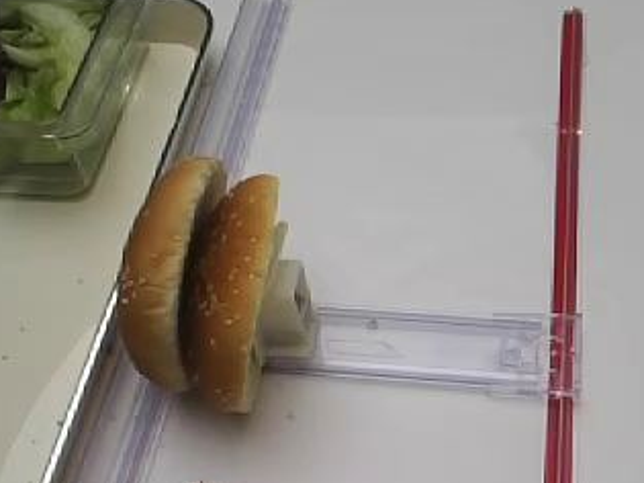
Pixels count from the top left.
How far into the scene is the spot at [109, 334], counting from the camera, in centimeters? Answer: ~41.6 centimeters
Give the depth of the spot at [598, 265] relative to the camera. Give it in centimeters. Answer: ~41.4 centimeters
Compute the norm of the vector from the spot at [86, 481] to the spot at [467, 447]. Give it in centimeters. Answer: ~15.0 centimeters
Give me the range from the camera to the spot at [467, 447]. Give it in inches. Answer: ~14.9 inches
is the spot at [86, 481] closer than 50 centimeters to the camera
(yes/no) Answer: yes
